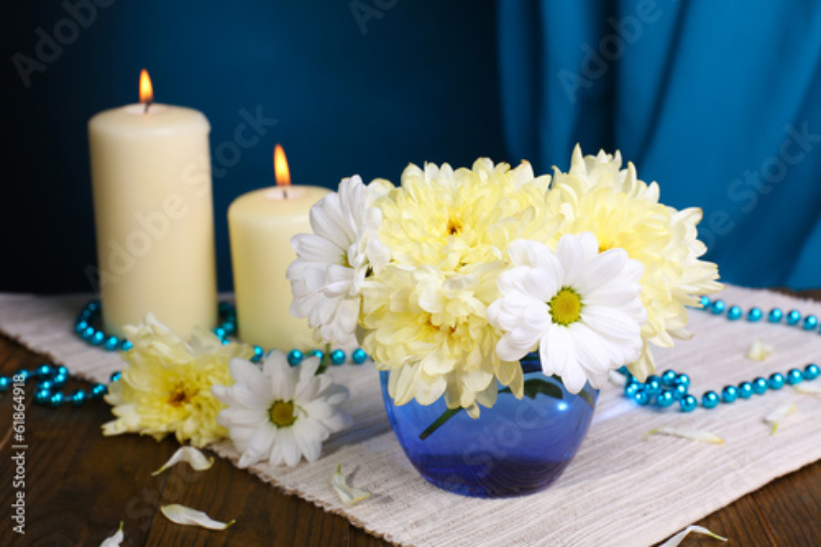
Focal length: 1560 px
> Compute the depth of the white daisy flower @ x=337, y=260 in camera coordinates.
30.5 inches
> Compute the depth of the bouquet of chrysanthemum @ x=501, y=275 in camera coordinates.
28.1 inches
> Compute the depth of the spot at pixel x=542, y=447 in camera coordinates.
31.9 inches
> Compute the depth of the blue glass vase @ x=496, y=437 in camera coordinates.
31.5 inches
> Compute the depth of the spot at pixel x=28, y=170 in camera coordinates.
50.6 inches
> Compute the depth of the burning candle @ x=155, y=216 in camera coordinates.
41.1 inches
